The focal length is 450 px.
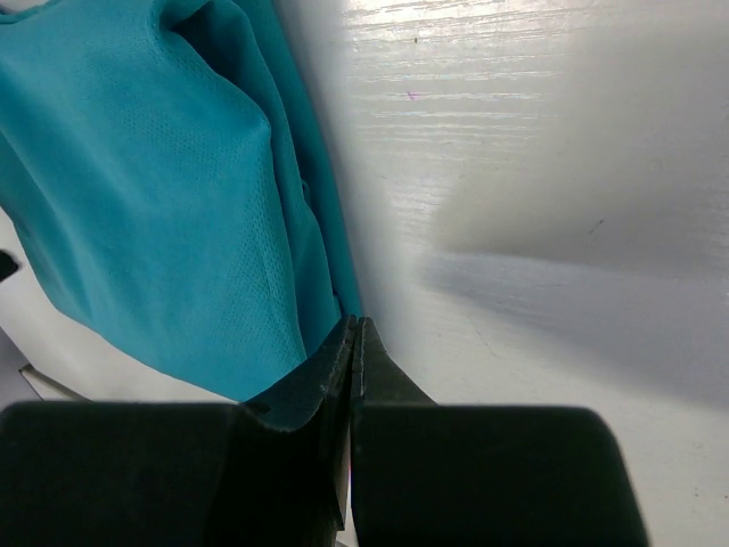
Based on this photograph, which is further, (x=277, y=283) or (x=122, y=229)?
(x=122, y=229)

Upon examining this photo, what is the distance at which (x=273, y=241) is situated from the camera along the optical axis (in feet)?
0.516

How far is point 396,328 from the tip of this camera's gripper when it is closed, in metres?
0.047

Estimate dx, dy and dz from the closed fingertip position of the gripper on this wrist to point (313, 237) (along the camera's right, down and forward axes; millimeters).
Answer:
(-16, -31, 16)

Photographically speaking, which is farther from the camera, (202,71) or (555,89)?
(202,71)

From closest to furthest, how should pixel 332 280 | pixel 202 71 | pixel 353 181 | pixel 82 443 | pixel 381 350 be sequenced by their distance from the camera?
pixel 82 443
pixel 381 350
pixel 202 71
pixel 353 181
pixel 332 280

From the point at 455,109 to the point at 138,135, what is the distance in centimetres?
12.2

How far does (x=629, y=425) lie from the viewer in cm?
15.9

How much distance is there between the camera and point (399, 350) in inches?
7.93

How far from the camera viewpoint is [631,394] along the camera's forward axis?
0.151 m

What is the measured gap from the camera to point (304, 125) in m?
0.151

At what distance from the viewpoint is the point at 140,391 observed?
463 mm

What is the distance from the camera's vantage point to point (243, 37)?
13.2 centimetres

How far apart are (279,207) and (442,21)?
0.077 metres

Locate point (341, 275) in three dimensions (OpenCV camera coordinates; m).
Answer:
(-0.013, 0.002, 0.182)

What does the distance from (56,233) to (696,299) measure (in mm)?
307

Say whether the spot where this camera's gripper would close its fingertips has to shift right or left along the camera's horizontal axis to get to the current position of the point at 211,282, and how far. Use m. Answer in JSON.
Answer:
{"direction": "left", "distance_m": 0.064}

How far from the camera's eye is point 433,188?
0.476 feet

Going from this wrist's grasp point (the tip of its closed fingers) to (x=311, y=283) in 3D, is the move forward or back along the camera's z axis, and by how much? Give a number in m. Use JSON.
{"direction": "forward", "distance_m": 0.023}

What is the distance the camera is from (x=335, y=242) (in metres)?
0.174

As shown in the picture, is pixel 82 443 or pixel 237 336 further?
pixel 237 336

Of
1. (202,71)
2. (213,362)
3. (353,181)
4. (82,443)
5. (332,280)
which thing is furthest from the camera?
(213,362)

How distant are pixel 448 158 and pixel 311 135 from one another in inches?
1.92

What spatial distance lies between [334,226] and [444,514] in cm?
14.8

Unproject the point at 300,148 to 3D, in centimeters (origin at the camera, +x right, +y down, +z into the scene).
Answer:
(-2.6, -4.3, 15.5)

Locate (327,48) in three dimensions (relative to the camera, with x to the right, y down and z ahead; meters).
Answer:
(-0.014, -0.069, 0.136)

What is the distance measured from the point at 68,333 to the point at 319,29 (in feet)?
1.593
